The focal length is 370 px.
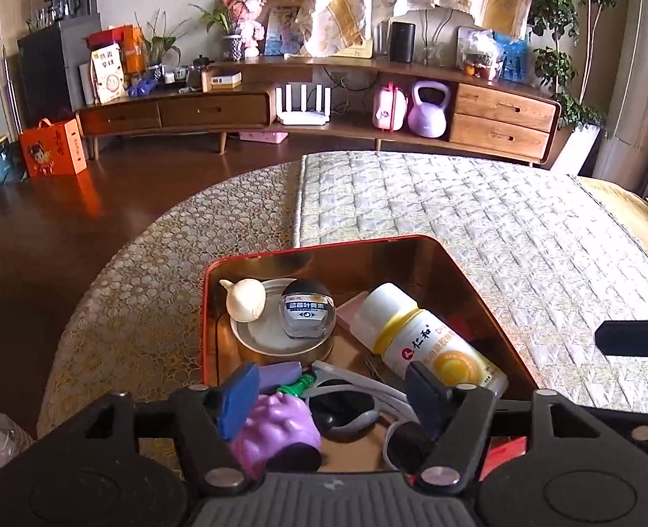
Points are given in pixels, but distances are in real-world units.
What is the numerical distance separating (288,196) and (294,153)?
1.38 metres

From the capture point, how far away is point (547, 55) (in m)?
1.38

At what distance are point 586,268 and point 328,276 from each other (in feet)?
1.05

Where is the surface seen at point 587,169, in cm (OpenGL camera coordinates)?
(146.1, 54.5, -163.4)

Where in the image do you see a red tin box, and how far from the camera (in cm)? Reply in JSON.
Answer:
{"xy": [317, 252], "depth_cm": 27.9}

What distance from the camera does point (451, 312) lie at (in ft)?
0.89

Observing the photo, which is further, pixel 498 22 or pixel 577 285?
pixel 498 22

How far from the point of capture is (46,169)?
1683mm

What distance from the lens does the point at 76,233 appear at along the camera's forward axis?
50.82 inches

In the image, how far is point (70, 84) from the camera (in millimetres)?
1512

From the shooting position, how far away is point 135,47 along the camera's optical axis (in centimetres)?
162.3

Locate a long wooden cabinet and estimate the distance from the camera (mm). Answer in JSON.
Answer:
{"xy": [345, 130], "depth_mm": 1646}

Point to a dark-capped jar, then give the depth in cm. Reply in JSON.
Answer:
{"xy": [307, 309], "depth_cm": 25.0}

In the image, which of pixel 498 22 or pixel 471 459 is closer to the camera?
pixel 471 459

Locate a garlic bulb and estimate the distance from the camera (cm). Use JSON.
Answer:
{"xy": [243, 297], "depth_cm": 24.4}

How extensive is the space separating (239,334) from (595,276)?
1.306 ft

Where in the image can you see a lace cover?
(139,297)

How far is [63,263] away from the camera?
114.3 centimetres

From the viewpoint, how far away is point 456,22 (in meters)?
1.49

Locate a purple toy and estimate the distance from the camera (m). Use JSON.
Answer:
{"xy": [277, 433], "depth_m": 0.171}

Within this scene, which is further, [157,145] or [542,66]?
[157,145]

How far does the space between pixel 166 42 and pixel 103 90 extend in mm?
436

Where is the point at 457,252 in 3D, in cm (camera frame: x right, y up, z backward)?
(14.3, 1.2, -37.9)
